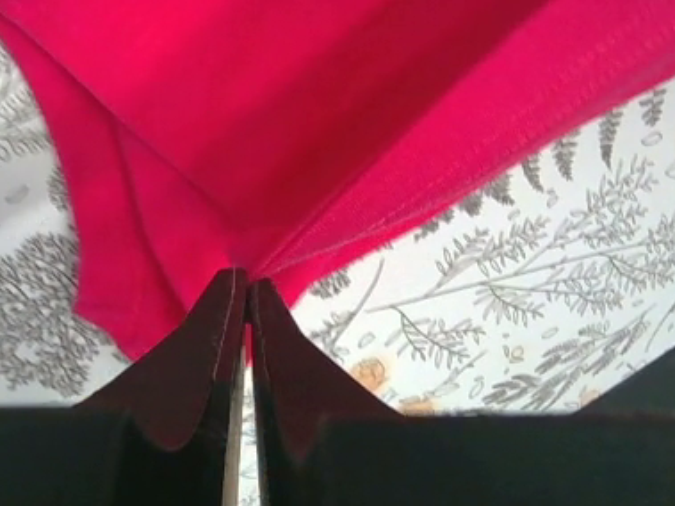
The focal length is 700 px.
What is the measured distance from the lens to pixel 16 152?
0.174 meters

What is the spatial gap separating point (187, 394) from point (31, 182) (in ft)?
0.403

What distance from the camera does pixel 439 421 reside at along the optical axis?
35mm

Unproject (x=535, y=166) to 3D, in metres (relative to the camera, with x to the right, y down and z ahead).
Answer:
(0.070, -0.031, 0.258)

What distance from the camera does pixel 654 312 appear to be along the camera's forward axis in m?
0.339

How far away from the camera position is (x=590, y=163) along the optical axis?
270 mm

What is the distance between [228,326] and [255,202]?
9.3 centimetres

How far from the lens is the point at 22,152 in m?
0.174

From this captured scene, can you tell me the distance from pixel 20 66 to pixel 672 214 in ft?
0.861

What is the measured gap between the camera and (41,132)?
6.84 inches

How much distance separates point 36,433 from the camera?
0.105ft

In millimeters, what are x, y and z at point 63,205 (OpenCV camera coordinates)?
(-76, -13, 187)

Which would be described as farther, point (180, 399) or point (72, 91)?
point (72, 91)

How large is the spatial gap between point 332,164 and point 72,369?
105 millimetres

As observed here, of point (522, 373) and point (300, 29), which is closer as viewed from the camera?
point (300, 29)

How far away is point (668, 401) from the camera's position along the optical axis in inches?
15.28

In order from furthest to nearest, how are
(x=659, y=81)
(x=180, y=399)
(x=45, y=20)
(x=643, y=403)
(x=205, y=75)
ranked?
(x=643, y=403) → (x=659, y=81) → (x=205, y=75) → (x=45, y=20) → (x=180, y=399)

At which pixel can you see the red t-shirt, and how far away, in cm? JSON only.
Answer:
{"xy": [371, 0], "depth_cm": 18.7}
